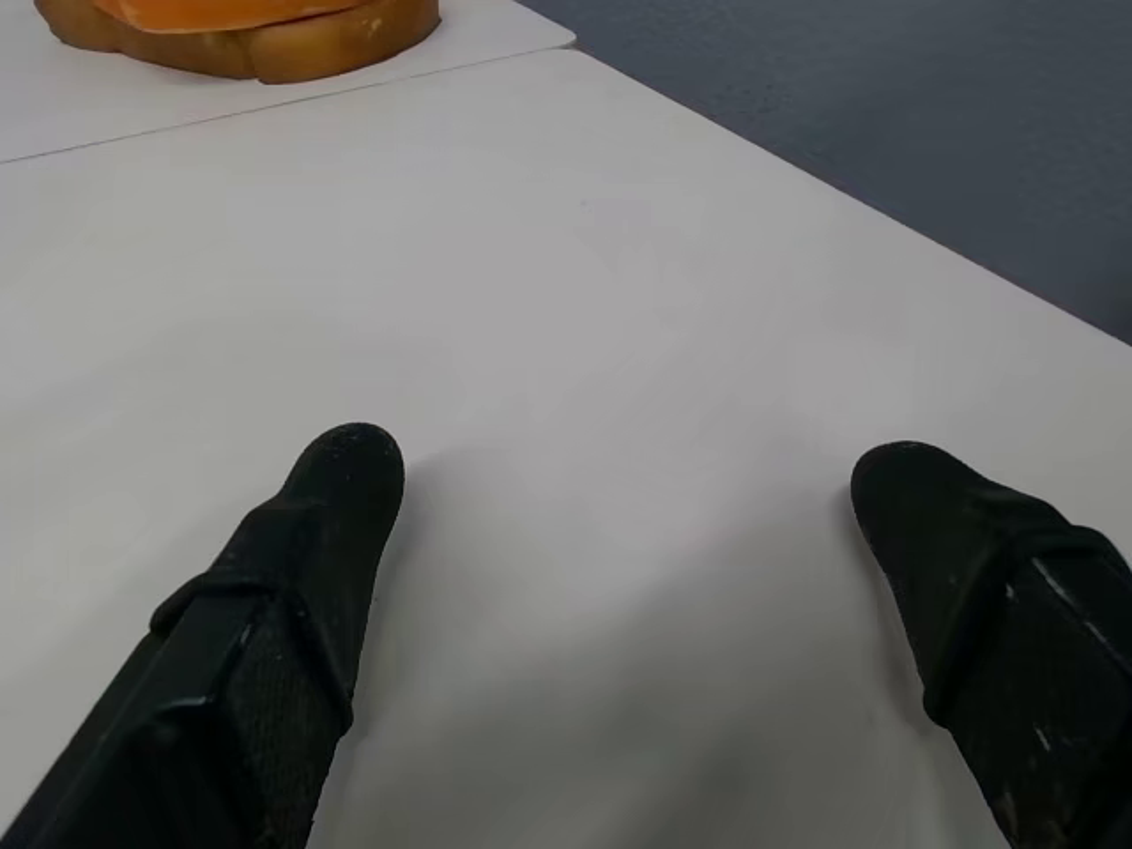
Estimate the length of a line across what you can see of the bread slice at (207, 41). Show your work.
Physical span ≈ 14.7 cm
Opposite edges: (64, 41), (420, 41)
Apparent span = 420 - 64 = 356 px
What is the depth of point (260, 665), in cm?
6.1
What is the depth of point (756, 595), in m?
0.100
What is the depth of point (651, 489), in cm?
11.3
